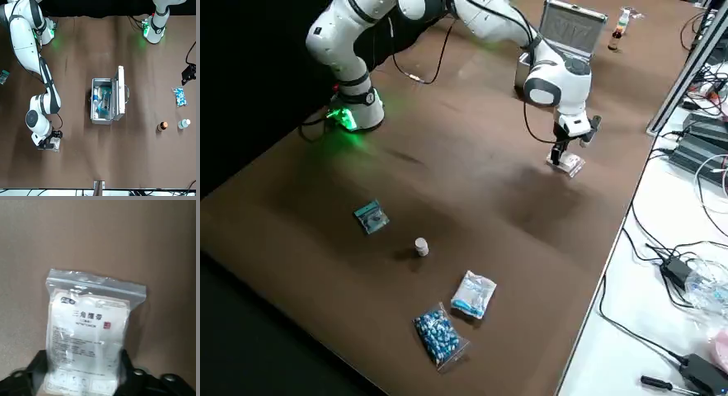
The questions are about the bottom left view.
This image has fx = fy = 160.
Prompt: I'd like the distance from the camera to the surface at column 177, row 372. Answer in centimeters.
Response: 15.9 centimeters or so.

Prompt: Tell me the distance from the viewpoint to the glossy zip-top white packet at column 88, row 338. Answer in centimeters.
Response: About 13.4 centimeters from the camera.

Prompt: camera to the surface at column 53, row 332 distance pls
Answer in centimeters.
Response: I'd estimate 13.8 centimeters.

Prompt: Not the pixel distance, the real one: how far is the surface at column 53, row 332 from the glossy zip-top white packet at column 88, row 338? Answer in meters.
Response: I'd say 0.031 meters.

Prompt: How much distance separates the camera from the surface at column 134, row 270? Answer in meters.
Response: 0.156 meters from the camera.

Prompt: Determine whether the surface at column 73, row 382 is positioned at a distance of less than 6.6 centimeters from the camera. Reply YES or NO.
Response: NO

